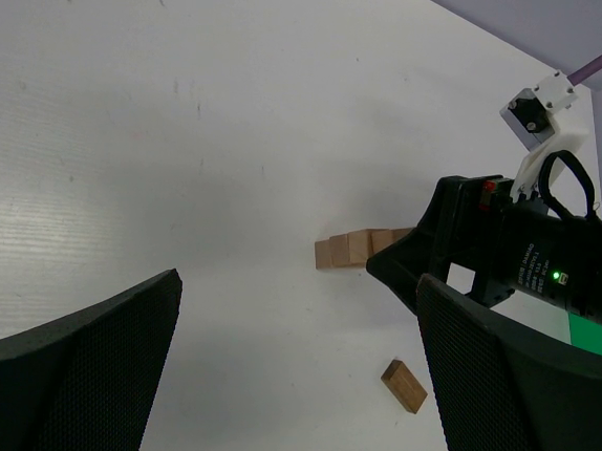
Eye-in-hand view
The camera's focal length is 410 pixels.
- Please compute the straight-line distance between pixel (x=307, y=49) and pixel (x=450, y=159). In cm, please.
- 25.4 cm
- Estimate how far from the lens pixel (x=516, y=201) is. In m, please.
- 0.269 m
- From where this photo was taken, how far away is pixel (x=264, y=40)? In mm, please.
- 455 mm
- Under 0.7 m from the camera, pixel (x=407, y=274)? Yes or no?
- yes
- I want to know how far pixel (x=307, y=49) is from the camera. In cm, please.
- 48.2 cm
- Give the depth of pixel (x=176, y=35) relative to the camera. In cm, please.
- 40.6 cm
